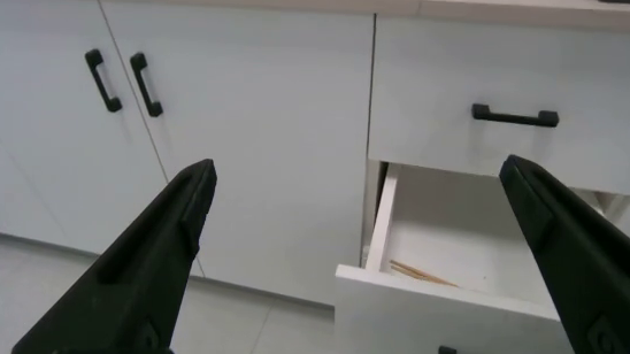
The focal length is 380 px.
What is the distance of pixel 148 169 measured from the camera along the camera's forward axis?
729 mm

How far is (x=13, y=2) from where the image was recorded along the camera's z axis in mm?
589

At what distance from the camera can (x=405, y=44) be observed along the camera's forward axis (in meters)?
0.47

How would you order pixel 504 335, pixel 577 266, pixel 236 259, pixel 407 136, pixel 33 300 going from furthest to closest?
pixel 33 300, pixel 236 259, pixel 407 136, pixel 504 335, pixel 577 266

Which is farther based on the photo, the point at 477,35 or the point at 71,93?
the point at 71,93

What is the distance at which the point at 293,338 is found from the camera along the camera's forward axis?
34.94 inches

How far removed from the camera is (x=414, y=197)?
75.7 cm

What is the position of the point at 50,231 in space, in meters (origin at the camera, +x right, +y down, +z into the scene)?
(-0.659, 0.137, 0.969)

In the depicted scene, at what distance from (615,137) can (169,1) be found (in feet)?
1.95

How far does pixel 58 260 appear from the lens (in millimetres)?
1088

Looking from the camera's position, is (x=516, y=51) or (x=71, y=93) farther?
(x=71, y=93)

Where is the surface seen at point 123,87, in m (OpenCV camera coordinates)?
(-0.306, -0.142, 0.628)

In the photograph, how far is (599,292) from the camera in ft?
0.26

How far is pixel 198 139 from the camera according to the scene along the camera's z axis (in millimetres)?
651

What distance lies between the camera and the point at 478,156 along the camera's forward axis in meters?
0.53

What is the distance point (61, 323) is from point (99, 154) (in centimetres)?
76.6

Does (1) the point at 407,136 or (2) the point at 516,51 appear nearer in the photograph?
(2) the point at 516,51

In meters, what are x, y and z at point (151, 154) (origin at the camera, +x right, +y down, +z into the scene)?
(-0.296, -0.039, 0.703)

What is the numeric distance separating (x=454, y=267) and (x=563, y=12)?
0.41 meters

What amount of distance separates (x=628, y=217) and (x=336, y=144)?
442 mm

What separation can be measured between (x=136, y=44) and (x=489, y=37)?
1.583 ft

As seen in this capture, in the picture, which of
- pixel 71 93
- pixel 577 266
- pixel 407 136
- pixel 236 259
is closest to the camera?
pixel 577 266

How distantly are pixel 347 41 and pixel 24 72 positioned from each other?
56.2 centimetres
